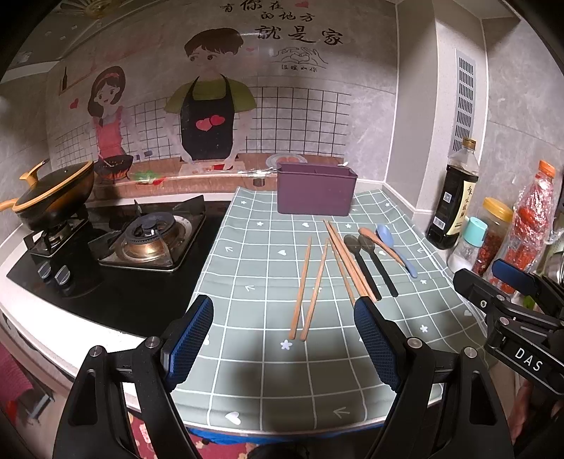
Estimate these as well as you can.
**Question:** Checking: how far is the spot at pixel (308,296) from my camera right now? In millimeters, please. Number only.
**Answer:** 305

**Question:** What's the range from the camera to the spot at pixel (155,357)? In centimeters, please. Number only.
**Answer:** 6.2

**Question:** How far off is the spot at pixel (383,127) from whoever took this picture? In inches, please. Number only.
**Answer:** 20.9

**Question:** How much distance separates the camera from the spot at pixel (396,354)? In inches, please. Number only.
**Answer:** 2.5

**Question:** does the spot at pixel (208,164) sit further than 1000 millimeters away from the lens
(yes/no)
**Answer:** No.

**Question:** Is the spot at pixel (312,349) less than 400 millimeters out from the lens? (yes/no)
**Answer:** Yes.

